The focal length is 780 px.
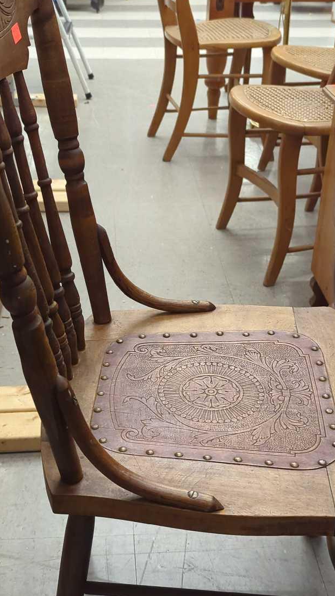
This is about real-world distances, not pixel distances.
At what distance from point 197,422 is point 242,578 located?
0.54 m

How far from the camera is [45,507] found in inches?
64.8

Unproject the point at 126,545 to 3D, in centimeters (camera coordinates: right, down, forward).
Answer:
(-8, 50, 156)

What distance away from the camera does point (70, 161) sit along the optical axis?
1191 mm

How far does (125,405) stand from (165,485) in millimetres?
198

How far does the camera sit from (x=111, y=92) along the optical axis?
4487 mm

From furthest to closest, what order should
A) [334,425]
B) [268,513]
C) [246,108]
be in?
1. [246,108]
2. [334,425]
3. [268,513]

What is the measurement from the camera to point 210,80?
3918 millimetres

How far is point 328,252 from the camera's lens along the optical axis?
216 centimetres

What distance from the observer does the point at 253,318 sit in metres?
1.33

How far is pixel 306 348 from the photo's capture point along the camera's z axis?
1.25 m

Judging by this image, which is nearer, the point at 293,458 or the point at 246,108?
the point at 293,458

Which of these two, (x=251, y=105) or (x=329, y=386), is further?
(x=251, y=105)

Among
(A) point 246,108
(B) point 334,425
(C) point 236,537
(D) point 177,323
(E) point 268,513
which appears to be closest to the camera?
(E) point 268,513

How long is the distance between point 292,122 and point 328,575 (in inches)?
52.6

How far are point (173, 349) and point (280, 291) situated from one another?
4.33 ft

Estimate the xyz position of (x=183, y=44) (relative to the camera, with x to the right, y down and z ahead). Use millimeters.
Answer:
(65, -1044, 3308)

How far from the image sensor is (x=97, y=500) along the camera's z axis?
95 centimetres

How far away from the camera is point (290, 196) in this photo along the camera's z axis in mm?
2483

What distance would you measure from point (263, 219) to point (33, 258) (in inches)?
83.4

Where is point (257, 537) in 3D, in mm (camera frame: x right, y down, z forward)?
(189, 501, 1605)

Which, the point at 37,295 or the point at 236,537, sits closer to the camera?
the point at 37,295

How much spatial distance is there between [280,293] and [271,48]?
4.63ft
